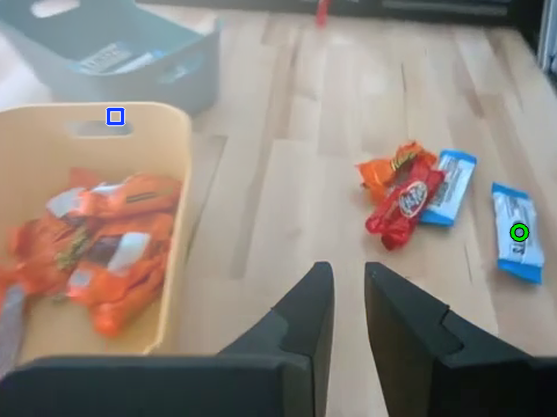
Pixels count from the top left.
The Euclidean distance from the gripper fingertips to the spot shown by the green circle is 225 millimeters.
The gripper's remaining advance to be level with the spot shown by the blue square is 176 millimeters.
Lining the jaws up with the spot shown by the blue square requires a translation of 153 millimeters to the left and 29 millimeters up.
